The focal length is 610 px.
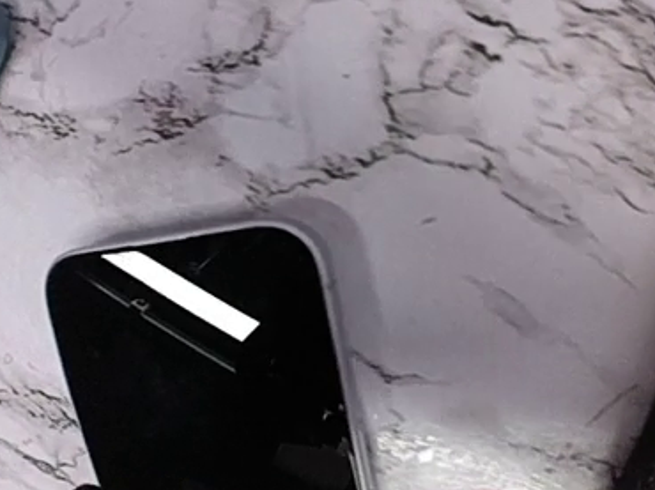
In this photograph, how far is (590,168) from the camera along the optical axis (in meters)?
0.117

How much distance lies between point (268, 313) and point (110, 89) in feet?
0.214

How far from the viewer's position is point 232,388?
13.1cm

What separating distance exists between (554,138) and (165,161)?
8.6cm

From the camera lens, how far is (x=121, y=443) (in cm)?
14.0

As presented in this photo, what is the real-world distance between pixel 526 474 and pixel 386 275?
5.7 cm

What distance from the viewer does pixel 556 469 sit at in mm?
127

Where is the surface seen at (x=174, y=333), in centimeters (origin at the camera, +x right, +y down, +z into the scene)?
(-3.4, 2.0, 13.2)

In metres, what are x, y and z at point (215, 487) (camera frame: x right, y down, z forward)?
(-0.027, 0.058, 0.137)

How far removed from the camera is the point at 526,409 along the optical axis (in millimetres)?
127

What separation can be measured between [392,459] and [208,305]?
0.054 m

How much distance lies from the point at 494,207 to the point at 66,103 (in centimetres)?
10.4

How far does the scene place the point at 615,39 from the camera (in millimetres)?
112

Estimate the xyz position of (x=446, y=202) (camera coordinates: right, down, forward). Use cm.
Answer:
(2.5, -0.9, 12.4)

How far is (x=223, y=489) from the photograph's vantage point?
136 millimetres

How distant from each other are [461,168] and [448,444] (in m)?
0.062

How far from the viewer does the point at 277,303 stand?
0.126m

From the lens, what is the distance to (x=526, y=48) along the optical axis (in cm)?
11.6
